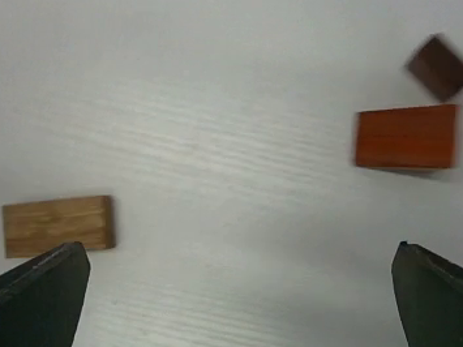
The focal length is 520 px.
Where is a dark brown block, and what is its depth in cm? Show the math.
Pixel: (437, 67)
Opposite edges: (420, 47), (460, 88)
Apparent span = sqrt((460 - 420)^2 + (88 - 47)^2) = 57 px
Real span ≈ 2.7 cm
Distance from the camera = focal length * real span / apparent span = 520 * 2.7 / 57 = 24.6 cm
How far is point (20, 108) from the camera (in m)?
0.298
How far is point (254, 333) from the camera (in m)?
0.277
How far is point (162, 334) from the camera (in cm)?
28.3
